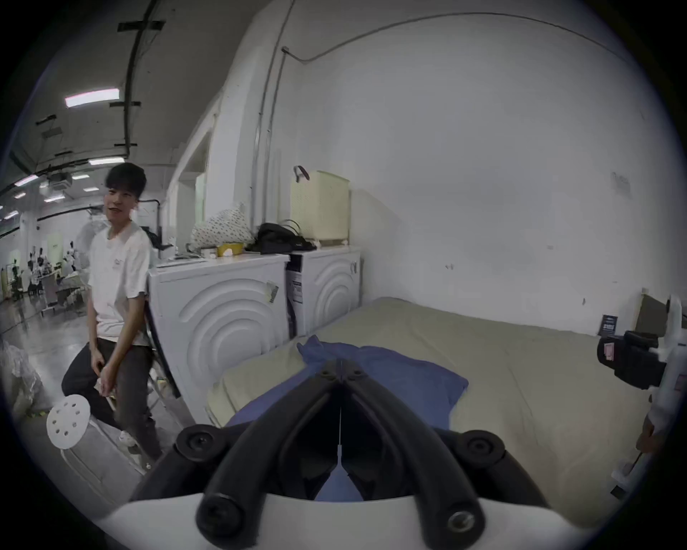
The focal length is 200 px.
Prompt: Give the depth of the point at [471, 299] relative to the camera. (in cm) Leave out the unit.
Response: 109.7

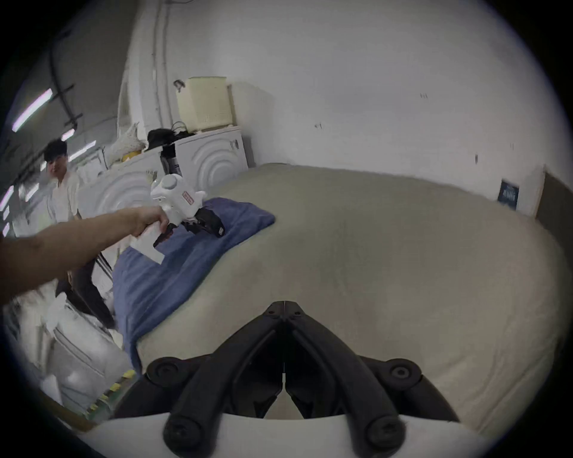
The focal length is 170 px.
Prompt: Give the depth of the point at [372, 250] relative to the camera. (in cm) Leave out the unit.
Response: 31.7

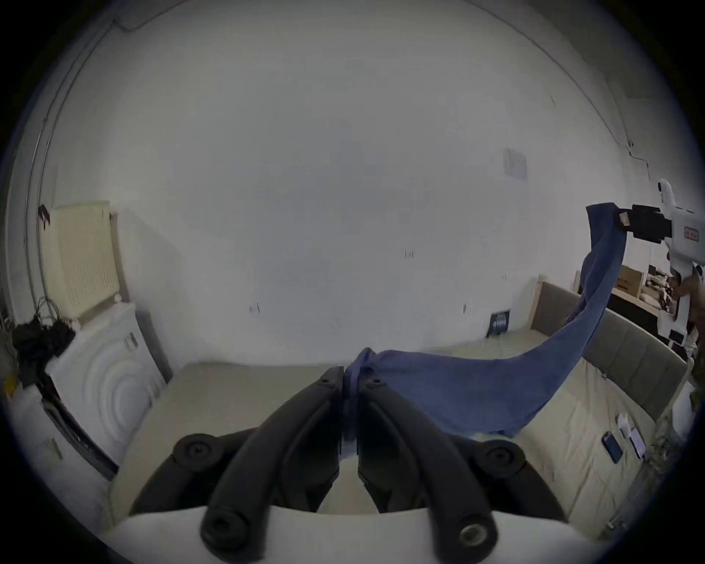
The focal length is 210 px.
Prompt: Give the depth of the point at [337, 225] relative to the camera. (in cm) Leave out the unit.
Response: 73.8

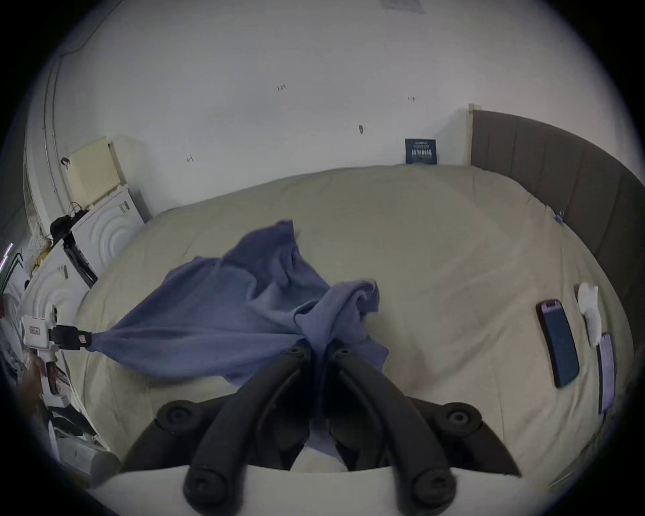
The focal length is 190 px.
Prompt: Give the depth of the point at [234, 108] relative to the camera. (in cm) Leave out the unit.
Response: 69.5

